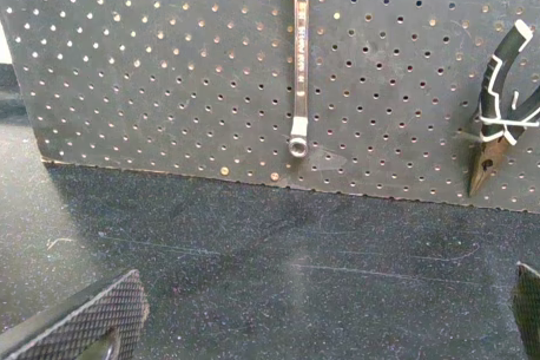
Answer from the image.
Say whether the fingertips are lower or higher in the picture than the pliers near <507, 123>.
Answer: Lower.
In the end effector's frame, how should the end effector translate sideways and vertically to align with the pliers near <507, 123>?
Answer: Right 13.5 cm / down 4.2 cm.
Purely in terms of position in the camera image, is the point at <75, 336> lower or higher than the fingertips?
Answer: Lower.
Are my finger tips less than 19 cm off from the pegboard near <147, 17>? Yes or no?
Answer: No.
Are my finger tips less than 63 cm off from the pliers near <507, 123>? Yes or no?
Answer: Yes.
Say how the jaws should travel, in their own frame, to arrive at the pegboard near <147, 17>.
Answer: Left 16.9 cm / up 2.8 cm / forward 27.0 cm.
